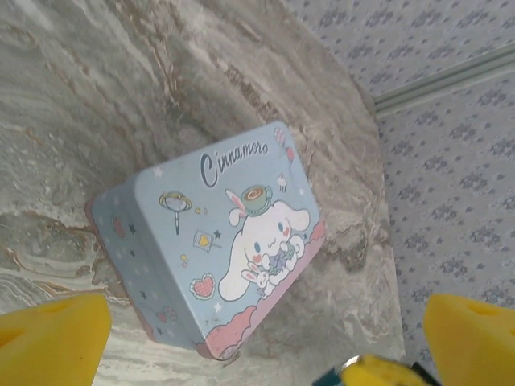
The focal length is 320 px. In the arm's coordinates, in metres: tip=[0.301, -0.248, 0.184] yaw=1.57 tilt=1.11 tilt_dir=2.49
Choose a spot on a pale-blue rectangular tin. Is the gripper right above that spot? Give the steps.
Pale-blue rectangular tin: pixel (217, 233)
Going straight down, the gripper lands at: (56, 308)
Offset right in the image ~ 0.062 m
Offset up in the image ~ 0.048 m
Image right, in the arm's axes = (cos(yaw), sin(yaw)) = (cos(1.57), sin(1.57)) = (0.001, 1.000)
Image up, in the arm's axes = (-sin(yaw), cos(yaw)) = (-1.000, 0.001)
Move = offset right * image right + offset up * image up = 0.062 * (0.001, 1.000) + 0.048 * (-1.000, 0.001) = (-0.048, 0.062) m
Target = tip + move = (0.301, -0.248) + (-0.048, 0.062) = (0.253, -0.186) m
Distance to move = sqrt((-0.048)**2 + 0.062**2) = 0.078 m
Lined up (within 0.02 m)? 0.078 >= 0.02, so no
